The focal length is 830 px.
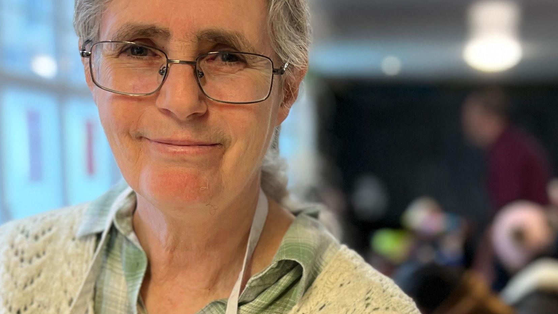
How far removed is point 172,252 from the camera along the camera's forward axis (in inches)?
38.2

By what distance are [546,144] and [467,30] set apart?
673cm

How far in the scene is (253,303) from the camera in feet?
3.01

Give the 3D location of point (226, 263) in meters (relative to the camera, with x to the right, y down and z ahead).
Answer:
(-0.06, 0.12, 0.96)

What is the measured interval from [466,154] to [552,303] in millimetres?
10067

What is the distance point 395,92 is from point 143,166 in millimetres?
12487

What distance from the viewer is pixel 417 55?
29.3ft

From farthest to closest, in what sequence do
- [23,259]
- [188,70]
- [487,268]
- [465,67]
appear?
[465,67] → [487,268] → [23,259] → [188,70]

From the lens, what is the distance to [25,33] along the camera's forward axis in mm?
3473

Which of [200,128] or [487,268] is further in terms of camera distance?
[487,268]

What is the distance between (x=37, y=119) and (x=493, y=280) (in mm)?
2503

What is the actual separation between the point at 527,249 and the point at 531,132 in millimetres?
9274

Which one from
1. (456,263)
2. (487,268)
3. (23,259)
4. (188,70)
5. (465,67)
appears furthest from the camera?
(465,67)

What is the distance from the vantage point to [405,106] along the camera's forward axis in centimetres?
1317

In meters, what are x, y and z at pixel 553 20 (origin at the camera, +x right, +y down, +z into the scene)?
(1.99, -0.98, 6.07)

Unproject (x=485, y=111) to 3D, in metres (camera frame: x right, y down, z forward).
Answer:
(1.27, -0.27, 5.12)

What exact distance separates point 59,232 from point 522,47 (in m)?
7.58

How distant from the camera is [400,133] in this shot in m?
13.2

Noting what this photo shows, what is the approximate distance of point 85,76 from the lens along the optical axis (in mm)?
903

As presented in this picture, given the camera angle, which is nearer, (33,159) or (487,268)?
(33,159)

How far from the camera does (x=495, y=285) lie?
4441 mm

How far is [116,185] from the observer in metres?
1.10

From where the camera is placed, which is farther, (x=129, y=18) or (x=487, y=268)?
(x=487, y=268)
